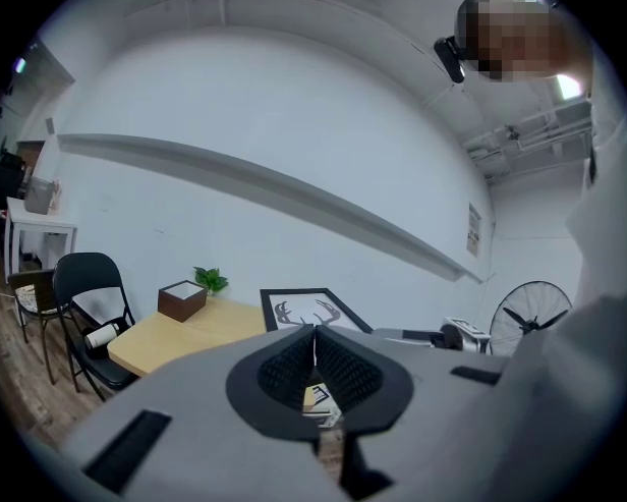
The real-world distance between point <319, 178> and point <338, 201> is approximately 0.176 m.
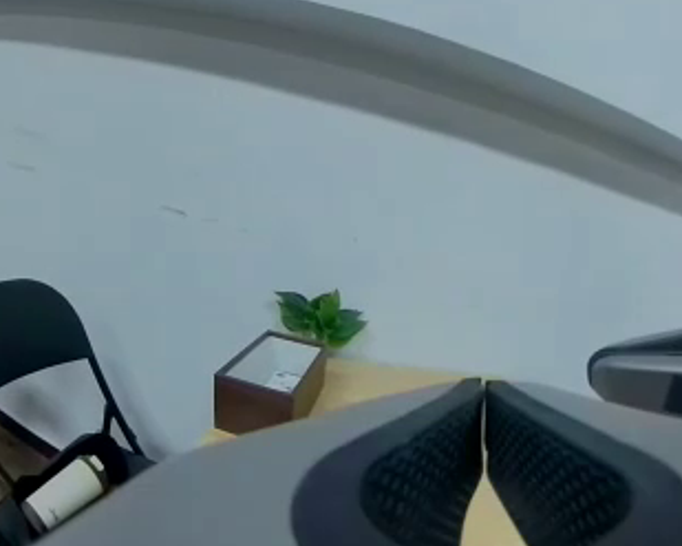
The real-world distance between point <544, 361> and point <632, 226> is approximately 0.485 m.
